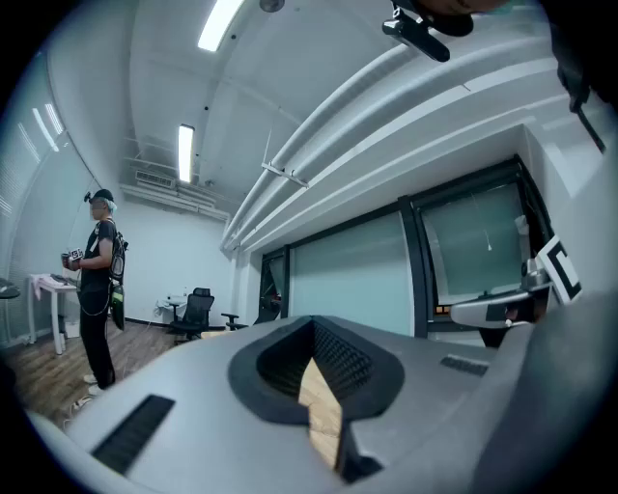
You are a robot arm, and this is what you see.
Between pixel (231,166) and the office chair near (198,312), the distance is 2.55 meters.
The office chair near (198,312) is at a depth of 1.96 meters.
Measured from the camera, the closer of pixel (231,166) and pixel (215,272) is pixel (231,166).
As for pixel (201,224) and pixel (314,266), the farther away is pixel (201,224).
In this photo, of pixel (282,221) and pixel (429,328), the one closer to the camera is pixel (429,328).
